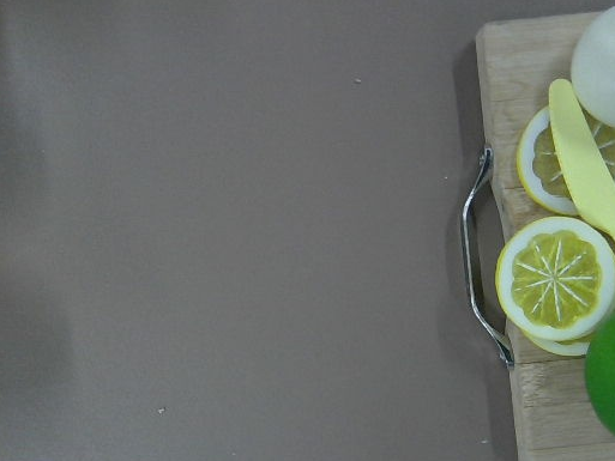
distance camera to point (65, 99) = 30.4 cm
lens-to-point (253, 193) distance = 29.8 cm
point (555, 29) depth (from camera) = 27.9 cm
